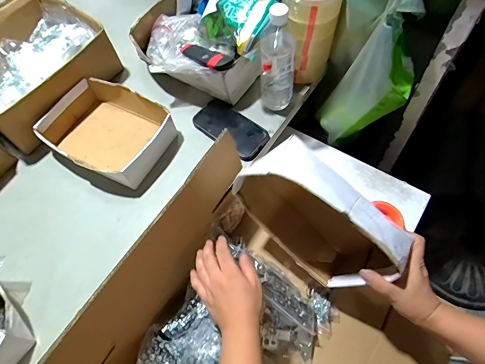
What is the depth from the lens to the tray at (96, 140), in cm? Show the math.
Opposite edges: (56, 103), (161, 156)
Physical span parallel to the image plane ≈ 24.6 cm
Span in the image = √((161 - 56)² + (156 - 103)²) = 118 px
Focal length ≈ 350 px
Depth = focal length × physical span / span in the image = 350 × 24.6 / 118 = 73.0 cm
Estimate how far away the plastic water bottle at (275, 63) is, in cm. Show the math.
Opposite edges: (277, 2), (277, 111)
Physical span parallel to the image plane ≈ 21.0 cm
Span in the image = 111 - 2 = 109 px
Depth = focal length × physical span / span in the image = 350 × 21.0 / 109 = 67.4 cm
